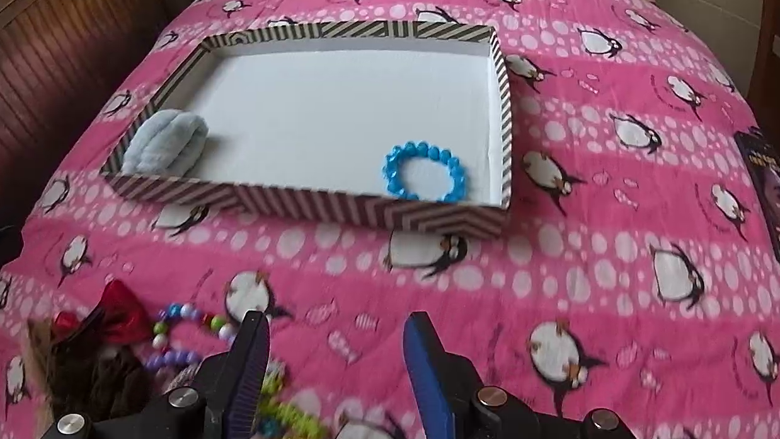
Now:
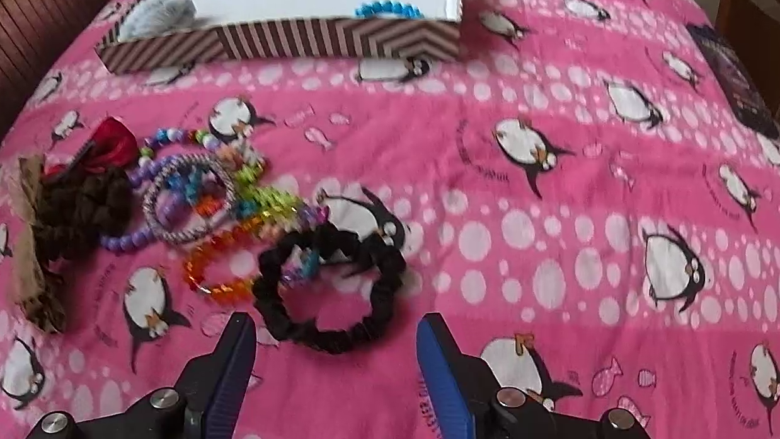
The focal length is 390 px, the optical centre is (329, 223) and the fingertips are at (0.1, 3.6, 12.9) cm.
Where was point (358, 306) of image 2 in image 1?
out of view
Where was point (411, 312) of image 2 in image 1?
out of view
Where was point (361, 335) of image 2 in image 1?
out of view
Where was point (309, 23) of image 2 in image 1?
[334, 196]
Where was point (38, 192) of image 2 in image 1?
[51, 363]
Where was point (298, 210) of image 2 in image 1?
out of view
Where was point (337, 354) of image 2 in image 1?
out of view
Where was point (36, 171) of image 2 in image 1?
[46, 337]
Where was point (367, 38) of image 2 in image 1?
[399, 216]
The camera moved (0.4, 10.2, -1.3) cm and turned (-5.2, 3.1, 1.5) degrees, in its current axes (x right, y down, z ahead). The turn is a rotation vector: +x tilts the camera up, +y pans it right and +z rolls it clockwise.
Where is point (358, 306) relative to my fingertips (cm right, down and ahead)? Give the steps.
In image 1: out of view, so can't triangulate
Estimated depth: about 17.7 cm
Right of the camera = (x - centre x) * depth / focal length = (358 - 329) * 17.7 / 390 = 1.3 cm
Down from the camera = (y - centre y) * depth / focal length = (306 - 223) * 17.7 / 390 = 3.8 cm
From the fingertips = (right, down, depth) - fingertips = (1.3, 3.8, 17.7) - (0.1, 3.6, 12.9) = (1.2, 0.2, 4.8) cm
If I closed now, would that point be between the fingertips? no
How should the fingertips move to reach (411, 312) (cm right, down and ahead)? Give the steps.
In image 1: out of view, so can't triangulate
Estimated depth: about 17.1 cm
Right of the camera = (x - centre x) * depth / focal length = (411 - 329) * 17.1 / 390 = 3.6 cm
Down from the camera = (y - centre y) * depth / focal length = (312 - 223) * 17.1 / 390 = 3.9 cm
From the fingertips = (right, down, depth) - fingertips = (3.6, 3.9, 17.1) - (0.1, 3.6, 12.9) = (3.5, 0.3, 4.2) cm
If I closed now, would that point be between the fingertips? no
